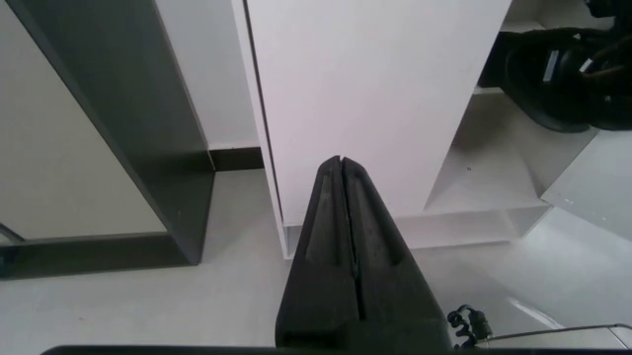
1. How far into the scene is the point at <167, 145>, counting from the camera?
around 55 cm
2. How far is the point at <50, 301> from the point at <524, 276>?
around 94 cm
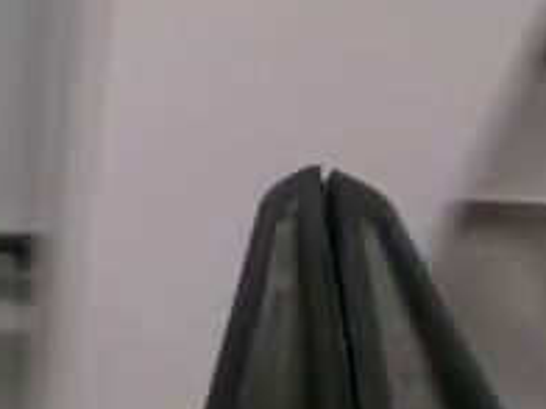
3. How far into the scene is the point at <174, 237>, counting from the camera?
around 57 cm
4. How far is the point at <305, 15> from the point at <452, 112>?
around 12 cm
